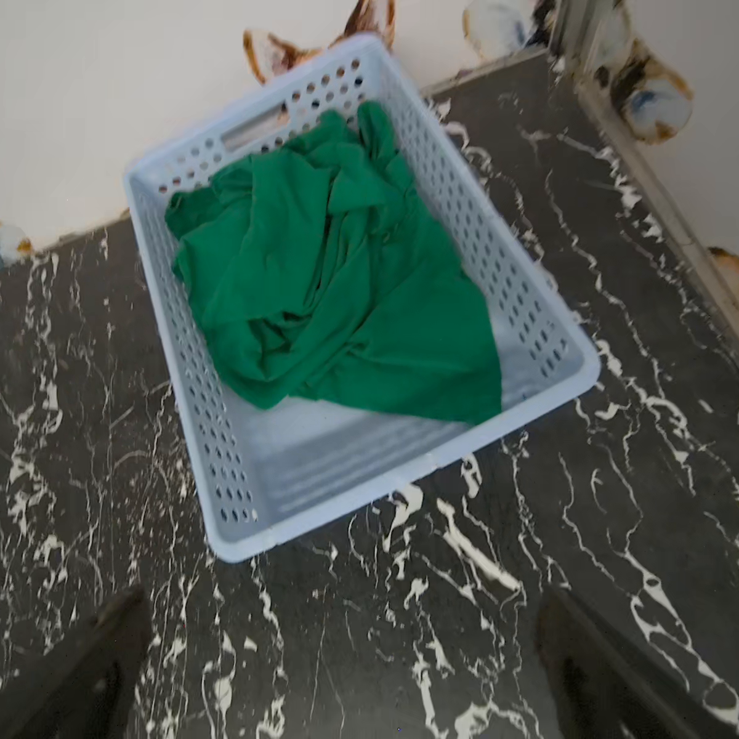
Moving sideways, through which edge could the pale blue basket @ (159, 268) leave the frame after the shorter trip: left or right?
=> Left.
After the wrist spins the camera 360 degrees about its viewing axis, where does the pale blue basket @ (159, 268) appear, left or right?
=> Left.
